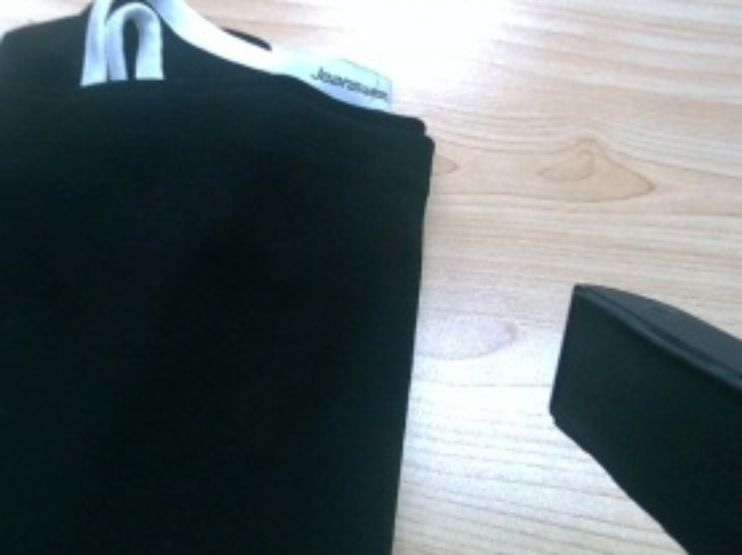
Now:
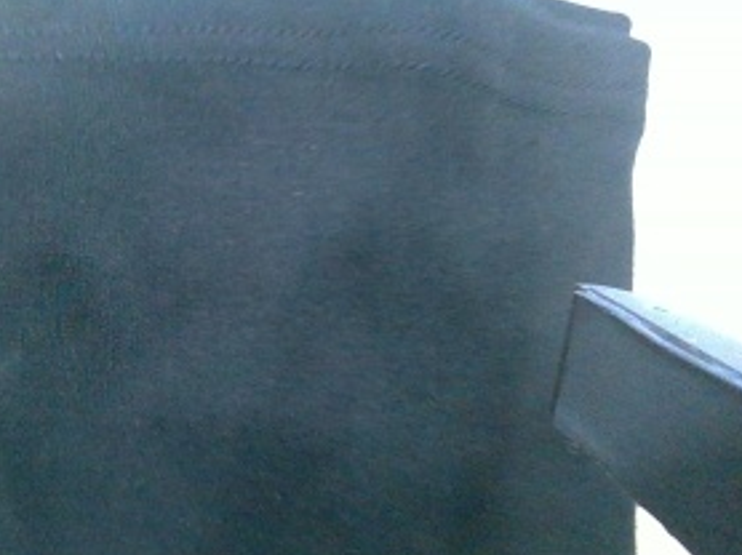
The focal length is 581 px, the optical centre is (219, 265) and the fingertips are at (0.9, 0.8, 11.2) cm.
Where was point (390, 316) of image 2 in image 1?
[238, 293]
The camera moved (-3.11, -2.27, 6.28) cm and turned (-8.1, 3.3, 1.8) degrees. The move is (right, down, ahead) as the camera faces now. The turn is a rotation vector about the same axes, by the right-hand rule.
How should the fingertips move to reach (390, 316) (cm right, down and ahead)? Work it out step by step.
In image 1: (238, 293)
Lens distortion: small
Without the rotation = (238, 293) rotated by (8.1, -3.3, -1.8) degrees = (204, 211)
Shift in x = 204 − 390 = -186 px
Pixels from centre = 204 − 219 = -15 px
Depth = (focal length × move right − pixels from centre × move ahead) / shift = (581 × (-3.11) − (-15) × 6.28) / (-186) = (-1806.91 − (-94.2)) / (-186) = -1712.71 / (-186) = 9.2 cm
Right of the camera = (x − centre x) × depth / focal length = (390 − 219) × 9.2 / 581 = 2.7 cm
Down from the camera = (y − centre y) × depth / focal length = (316 − 265) × 9.2 / 581 = 0.8 cm
From the fingertips = (right, down, depth) − fingertips = (2.7, 0.8, 9.2) − (0.9, 0.8, 11.2) = (1.8, 0.0, -2.0) cm
Between the fingers? yes
